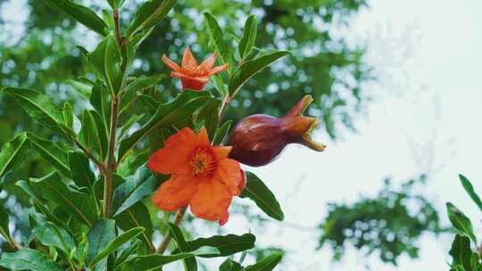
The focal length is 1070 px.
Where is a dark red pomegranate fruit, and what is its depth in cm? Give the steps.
Pixel: (272, 135)
Endpoints: (229, 153), (316, 119)
Apparent span = sqrt((316 - 229)^2 + (153 - 119)^2) = 93 px
True span ≈ 5.0 cm
Depth = focal length * true span / apparent span = 1070 * 5.0 / 93 = 57.5 cm
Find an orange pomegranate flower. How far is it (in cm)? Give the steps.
Pixel: (196, 176)
Endpoints: (164, 146), (228, 205)
Apparent span = sqrt((228 - 164)^2 + (205 - 146)^2) = 87 px
True span ≈ 4.6 cm
Depth = focal length * true span / apparent span = 1070 * 4.6 / 87 = 56.6 cm
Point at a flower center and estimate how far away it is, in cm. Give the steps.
Pixel: (203, 162)
Endpoints: (203, 148), (203, 176)
Apparent span = 176 - 148 = 28 px
True span ≈ 1.5 cm
Depth = focal length * true span / apparent span = 1070 * 1.5 / 28 = 57.3 cm
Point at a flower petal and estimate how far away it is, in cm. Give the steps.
Pixel: (174, 152)
Endpoints: (153, 170), (195, 134)
Apparent span = sqrt((195 - 153)^2 + (170 - 134)^2) = 55 px
True span ≈ 2.9 cm
Depth = focal length * true span / apparent span = 1070 * 2.9 / 55 = 56.4 cm
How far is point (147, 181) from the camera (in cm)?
58.1
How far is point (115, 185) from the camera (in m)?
0.572
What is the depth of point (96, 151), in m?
0.585
